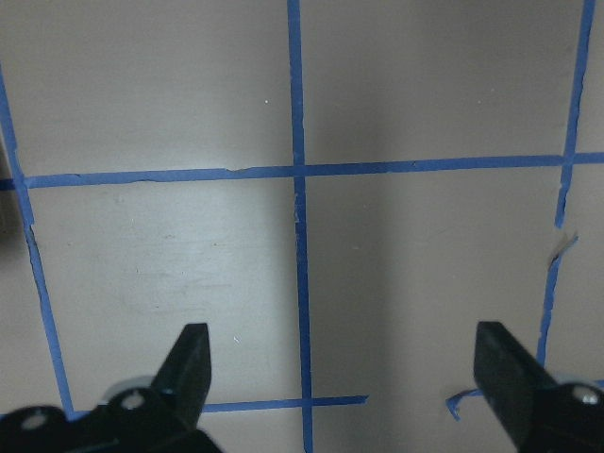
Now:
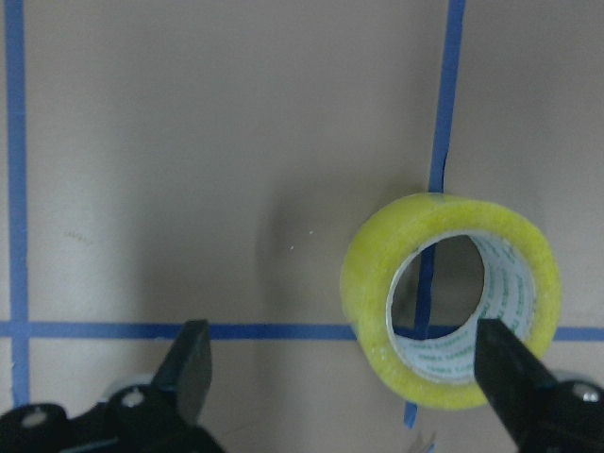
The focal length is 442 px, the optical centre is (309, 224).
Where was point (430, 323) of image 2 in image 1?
[575, 153]
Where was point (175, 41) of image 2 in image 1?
out of view
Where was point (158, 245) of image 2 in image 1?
[386, 107]
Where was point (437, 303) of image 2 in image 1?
[580, 137]
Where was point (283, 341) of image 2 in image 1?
[470, 171]
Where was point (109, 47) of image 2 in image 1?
out of view
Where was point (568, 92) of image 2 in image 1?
out of view
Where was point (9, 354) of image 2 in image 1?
[289, 191]
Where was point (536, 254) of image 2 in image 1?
out of view
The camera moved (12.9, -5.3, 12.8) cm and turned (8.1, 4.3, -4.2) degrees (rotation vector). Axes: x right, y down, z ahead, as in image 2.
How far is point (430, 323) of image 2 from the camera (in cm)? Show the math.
Match in image 1: (575, 153)
Lens distortion: small
Without the rotation = (575, 153) rotated by (-8.1, -4.3, 4.2) degrees = (531, 235)
Disparity in x = 531 - 430 = 101 px
Pixels from centre = 531 - 309 = 222 px
Depth = (focal length * move right - pixels from centre * move ahead) / disparity = (442 * 12.9 - 222 * 12.8) / 101 = (5701.8 - 2841.6) / 101 = 2860.2 / 101 = 28.3 cm
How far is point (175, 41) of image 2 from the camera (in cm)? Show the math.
Match in image 1: out of view, so can't triangulate
Depth ~ 24.1 cm
